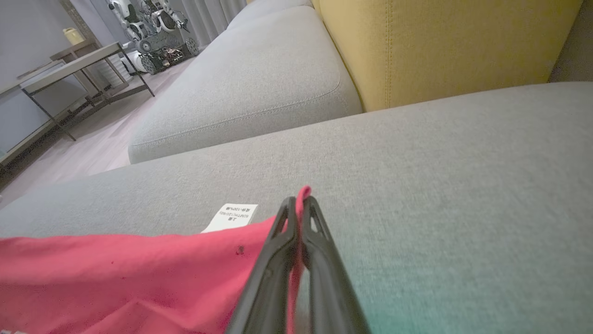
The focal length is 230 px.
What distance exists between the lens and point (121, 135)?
1.562m

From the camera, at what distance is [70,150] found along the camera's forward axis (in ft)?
5.430

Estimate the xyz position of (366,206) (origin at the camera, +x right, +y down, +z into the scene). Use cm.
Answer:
(5.4, 1.6, 17.7)

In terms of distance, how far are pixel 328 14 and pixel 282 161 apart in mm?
774

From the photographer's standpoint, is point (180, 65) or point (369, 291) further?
point (180, 65)

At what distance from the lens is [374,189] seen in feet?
0.615

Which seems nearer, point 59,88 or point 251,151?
point 251,151

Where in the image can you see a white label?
(232, 216)

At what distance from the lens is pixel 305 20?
87.6cm

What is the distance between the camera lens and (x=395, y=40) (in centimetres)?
33.7

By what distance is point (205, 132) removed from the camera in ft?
1.600

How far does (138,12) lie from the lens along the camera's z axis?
2744 mm

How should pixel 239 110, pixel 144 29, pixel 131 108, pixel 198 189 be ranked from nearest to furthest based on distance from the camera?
pixel 198 189 → pixel 239 110 → pixel 131 108 → pixel 144 29

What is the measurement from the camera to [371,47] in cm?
37.8

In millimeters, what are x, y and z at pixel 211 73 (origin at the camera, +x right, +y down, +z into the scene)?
(-233, -306, 620)

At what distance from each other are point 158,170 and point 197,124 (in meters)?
0.208

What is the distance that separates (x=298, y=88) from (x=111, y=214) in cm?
38.0

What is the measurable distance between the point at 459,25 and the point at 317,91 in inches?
9.56
